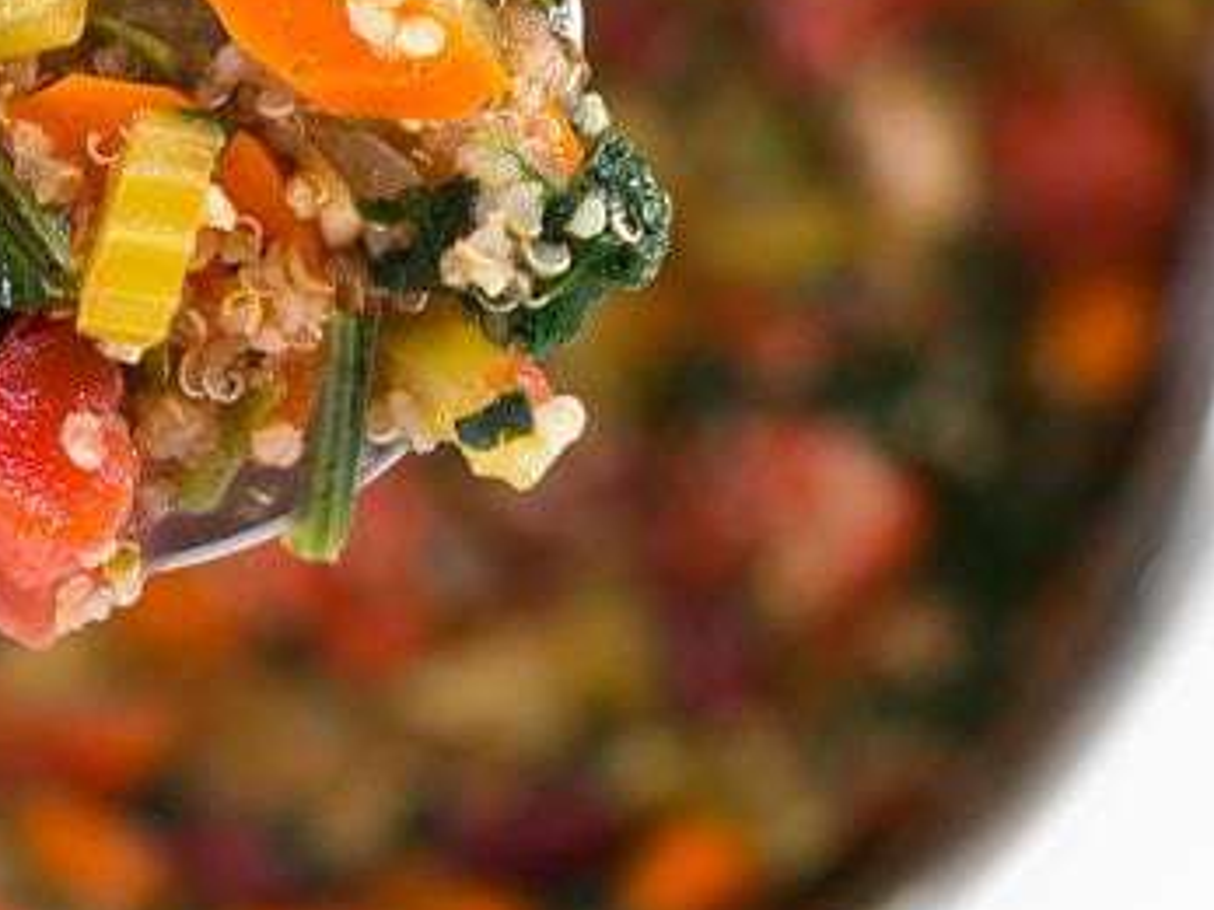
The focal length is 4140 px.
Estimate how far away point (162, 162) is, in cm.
27.3
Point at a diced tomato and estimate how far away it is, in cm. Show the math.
Pixel: (36, 474)
Edge pixels: (12, 635), (61, 323)
Size in pixels = √((61 - 12)² + (635 - 323)²) = 316 px
Real size ≈ 2.1 cm
Depth = focal length · real size / size in pixels = 4140 · 2.1 / 316 = 27.5 cm
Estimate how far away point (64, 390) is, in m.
0.28
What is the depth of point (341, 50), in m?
0.27
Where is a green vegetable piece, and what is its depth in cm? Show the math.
Pixel: (334, 442)
Edge pixels: (316, 558), (355, 313)
Size in pixels = √((355 - 316)² + (558 - 313)²) = 248 px
Real size ≈ 1.7 cm
Depth = focal length · real size / size in pixels = 4140 · 1.7 / 248 = 28.4 cm
